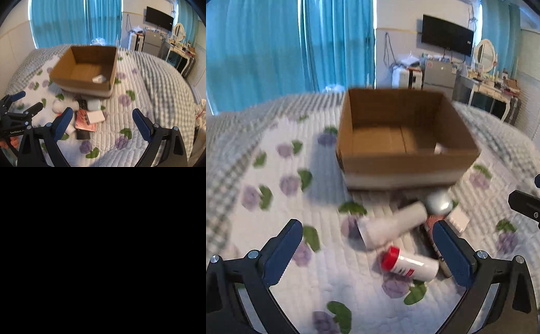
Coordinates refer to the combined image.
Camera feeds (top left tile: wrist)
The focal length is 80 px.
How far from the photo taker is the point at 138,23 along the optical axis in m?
1.27

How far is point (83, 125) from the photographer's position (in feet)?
0.71

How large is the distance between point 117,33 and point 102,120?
2.13 meters

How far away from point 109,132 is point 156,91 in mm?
209

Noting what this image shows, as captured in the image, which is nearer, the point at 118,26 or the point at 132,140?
the point at 132,140

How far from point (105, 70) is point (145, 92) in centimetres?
19.9

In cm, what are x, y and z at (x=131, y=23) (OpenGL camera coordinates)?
(67.9, 148.0, -133.0)

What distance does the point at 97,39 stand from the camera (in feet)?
5.74

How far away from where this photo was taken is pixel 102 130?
8.57 inches

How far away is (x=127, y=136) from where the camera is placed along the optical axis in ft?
0.58

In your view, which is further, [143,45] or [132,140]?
[143,45]

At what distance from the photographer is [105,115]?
0.25 meters

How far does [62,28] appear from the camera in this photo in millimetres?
978

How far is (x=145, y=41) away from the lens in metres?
1.25

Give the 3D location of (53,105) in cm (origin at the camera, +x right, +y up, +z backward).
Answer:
(-17.1, -6.7, -23.4)

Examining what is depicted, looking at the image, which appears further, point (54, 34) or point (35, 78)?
point (54, 34)

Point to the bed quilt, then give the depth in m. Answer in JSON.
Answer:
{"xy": [126, 114], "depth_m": 0.225}

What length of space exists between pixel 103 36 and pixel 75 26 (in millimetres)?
845
